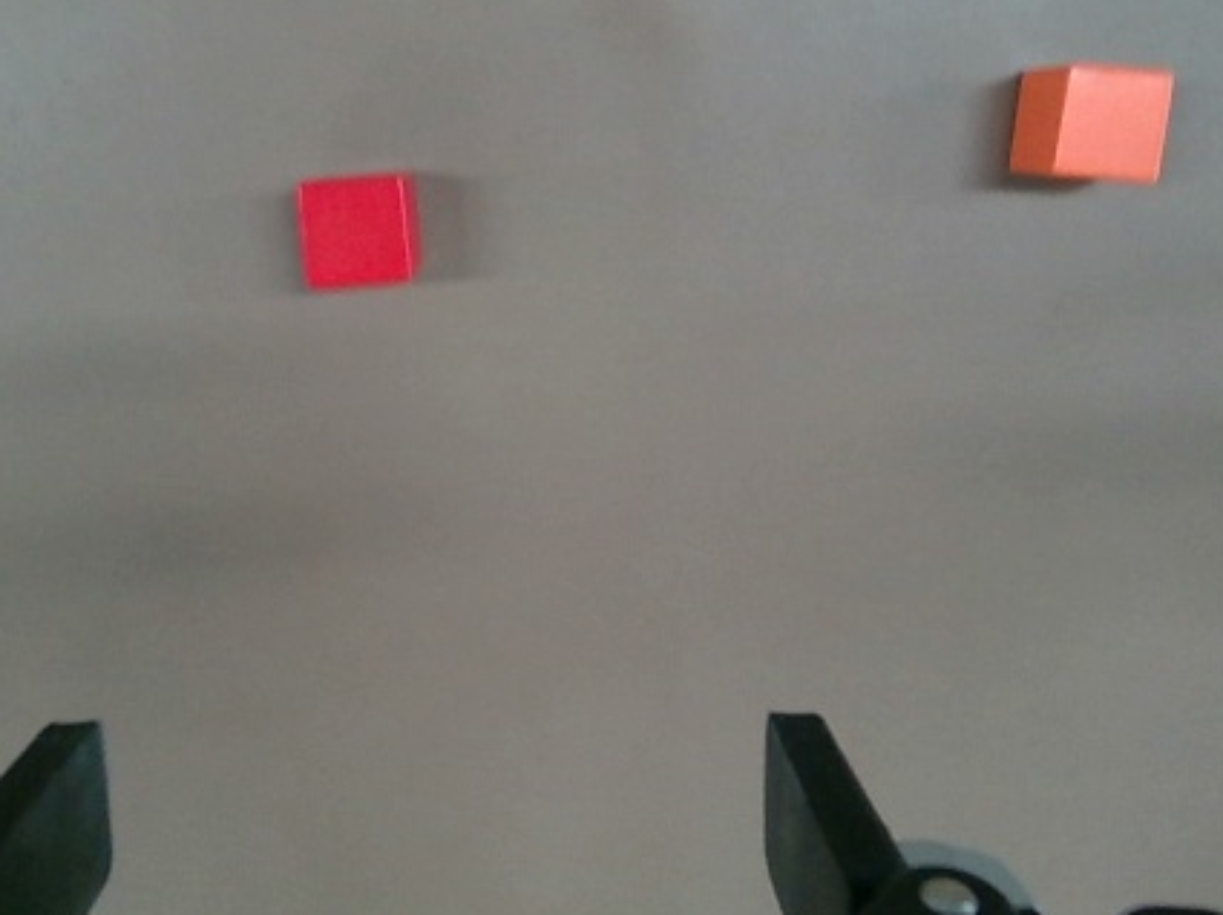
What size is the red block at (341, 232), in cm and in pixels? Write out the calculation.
Actual size ≈ 5.3 cm
Edges: (299, 236), (417, 226)
Size in pixels = √((417 − 299)² + (236 − 226)²) = 118 px
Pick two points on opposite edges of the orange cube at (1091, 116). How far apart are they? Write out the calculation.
Actual size ≈ 4.8 cm
Edges: (1087, 177), (1096, 68)
Size in pixels = √((1096 − 1087)² + (177 − 68)²) = 109 px
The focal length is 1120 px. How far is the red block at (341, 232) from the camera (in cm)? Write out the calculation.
Depth = focal length × actual size ÷ size in pixels = 1120 × 5.3 ÷ 118 = 50.3 cm
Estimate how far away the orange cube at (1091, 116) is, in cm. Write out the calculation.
Depth = focal length × actual size ÷ size in pixels = 1120 × 4.8 ÷ 109 = 49.3 cm
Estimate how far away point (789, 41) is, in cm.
53.3
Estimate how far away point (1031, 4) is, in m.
0.530
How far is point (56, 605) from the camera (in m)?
0.584
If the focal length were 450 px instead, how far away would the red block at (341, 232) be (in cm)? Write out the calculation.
Depth = focal length × actual size ÷ size in pixels = 450 × 5.3 ÷ 118 = 20.2 cm
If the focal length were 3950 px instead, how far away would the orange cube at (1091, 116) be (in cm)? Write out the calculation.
Depth = focal length × actual size ÷ size in pixels = 3950 × 4.8 ÷ 109 = 173.9 cm
